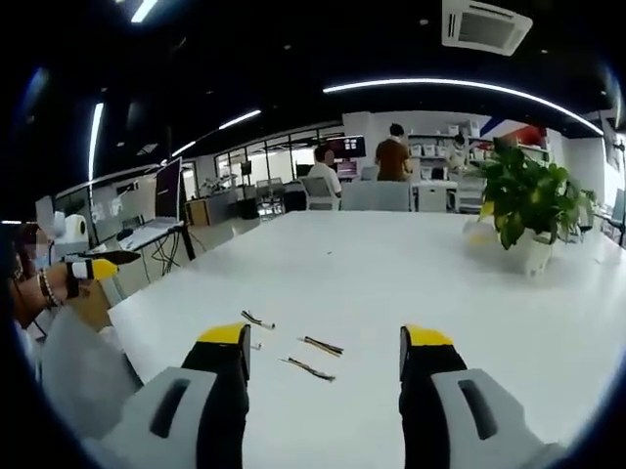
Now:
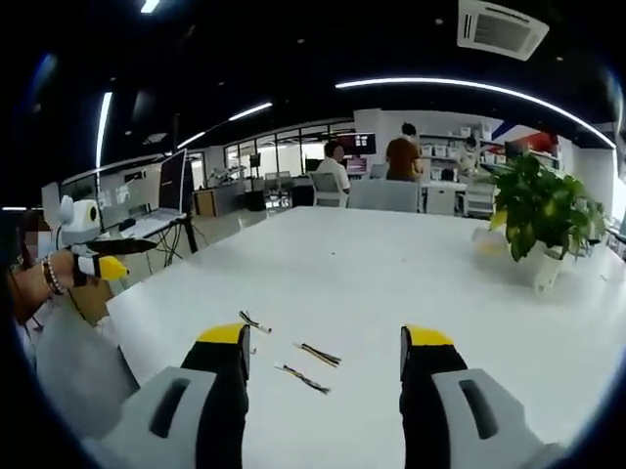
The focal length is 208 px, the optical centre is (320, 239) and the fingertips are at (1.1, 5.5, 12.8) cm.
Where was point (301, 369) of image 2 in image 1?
[306, 361]
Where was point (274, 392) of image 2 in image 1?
[280, 383]
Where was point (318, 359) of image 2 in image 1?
[321, 349]
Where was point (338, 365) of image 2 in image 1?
[341, 355]
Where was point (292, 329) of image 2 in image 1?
[294, 324]
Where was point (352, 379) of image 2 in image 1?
[355, 368]
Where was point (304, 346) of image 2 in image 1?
[307, 339]
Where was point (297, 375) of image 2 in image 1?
[302, 366]
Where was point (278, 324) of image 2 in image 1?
[280, 320]
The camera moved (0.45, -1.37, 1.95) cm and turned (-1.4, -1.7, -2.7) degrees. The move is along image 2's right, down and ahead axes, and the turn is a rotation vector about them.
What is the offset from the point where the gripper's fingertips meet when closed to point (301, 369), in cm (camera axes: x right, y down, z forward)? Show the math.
In image 1: (306, 361)
Lens distortion: too large to triangulate
Estimated depth: about 25.4 cm
Right of the camera: about -2.7 cm
Down from the camera: about 18.7 cm
From the fingertips = (right, down, depth) - fingertips = (-2.7, 18.7, 25.4) - (1.1, 5.5, 12.8) = (-3.8, 13.2, 12.6) cm
Would the fingertips close on that exact spot? no
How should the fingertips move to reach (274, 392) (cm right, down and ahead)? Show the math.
In image 1: (280, 383)
Lens distortion: too large to triangulate
Estimated depth: about 21.6 cm
Right of the camera: about -6.2 cm
Down from the camera: about 20.4 cm
From the fingertips = (right, down, depth) - fingertips = (-6.2, 20.4, 21.6) - (1.1, 5.5, 12.8) = (-7.3, 14.9, 8.8) cm
Would the fingertips close on that exact spot? no
